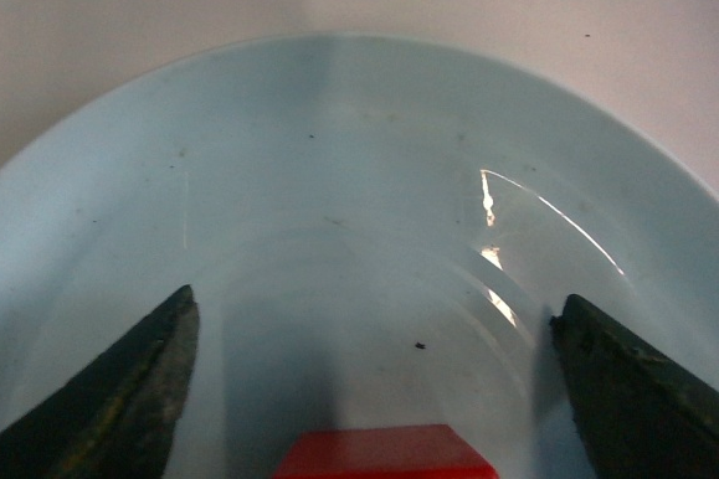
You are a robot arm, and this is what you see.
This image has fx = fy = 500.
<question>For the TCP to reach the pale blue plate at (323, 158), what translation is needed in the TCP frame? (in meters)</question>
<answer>left by 0.01, up by 0.02, forward by 0.03</answer>
